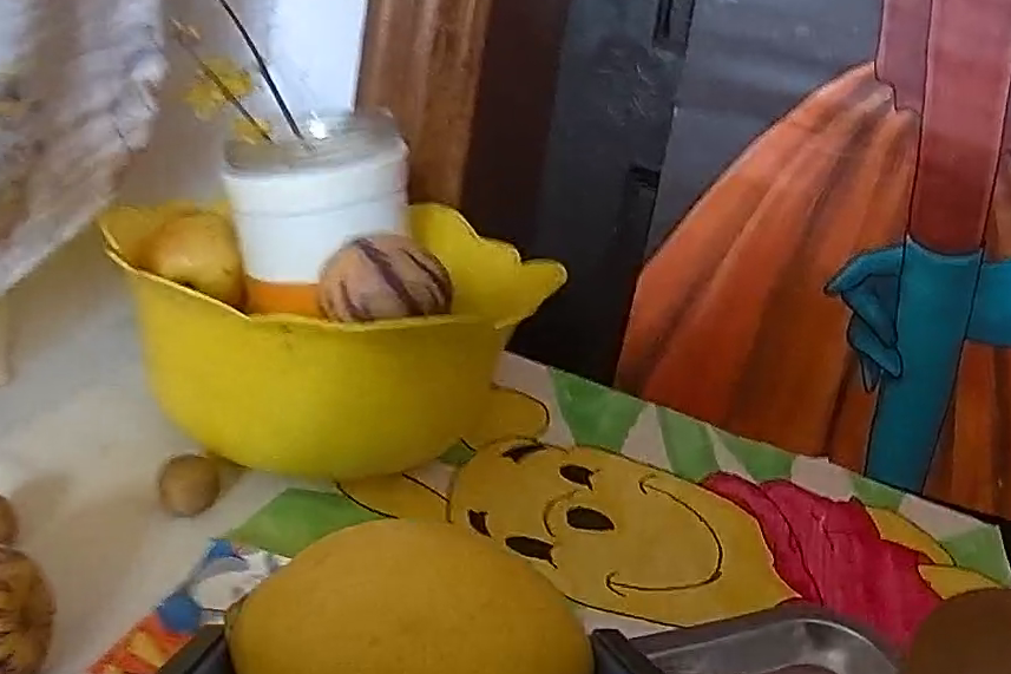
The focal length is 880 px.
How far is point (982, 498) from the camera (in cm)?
68.2
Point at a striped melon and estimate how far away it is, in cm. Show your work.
Position in the image: (386, 282)
Edges: (319, 281), (446, 272)
Size in pixels = √((446 - 319)² + (281 - 272)²) = 127 px
Actual size ≈ 5.0 cm
Depth = focal length × actual size / size in pixels = 880 × 5.0 / 127 = 34.6 cm
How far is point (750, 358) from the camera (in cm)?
71.6
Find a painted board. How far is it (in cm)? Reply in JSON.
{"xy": [993, 87], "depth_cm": 55.2}
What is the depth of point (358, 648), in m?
0.129
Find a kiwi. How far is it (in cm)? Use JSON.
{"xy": [993, 660], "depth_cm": 18.4}
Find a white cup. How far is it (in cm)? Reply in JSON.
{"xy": [315, 200], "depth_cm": 35.0}
